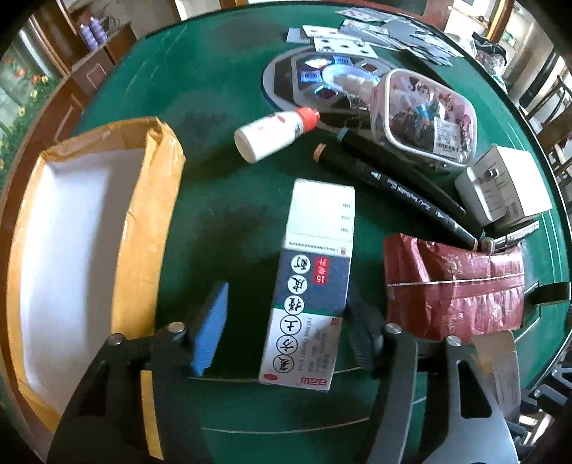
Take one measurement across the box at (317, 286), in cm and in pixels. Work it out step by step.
Physical size ≈ 3.3 cm
Endpoints: (276, 279), (346, 291)
Size in pixels = √((346 - 276)² + (291 - 279)²) = 71 px
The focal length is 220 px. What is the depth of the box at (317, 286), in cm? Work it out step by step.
Depth = focal length · physical size / size in pixels = 220 · 3.3 / 71 = 10.2 cm
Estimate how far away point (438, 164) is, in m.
0.14
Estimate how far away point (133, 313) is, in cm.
10.0
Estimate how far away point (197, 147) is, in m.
0.17
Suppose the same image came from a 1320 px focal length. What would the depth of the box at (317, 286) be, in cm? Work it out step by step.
Depth = focal length · physical size / size in pixels = 1320 · 3.3 / 71 = 61.4 cm
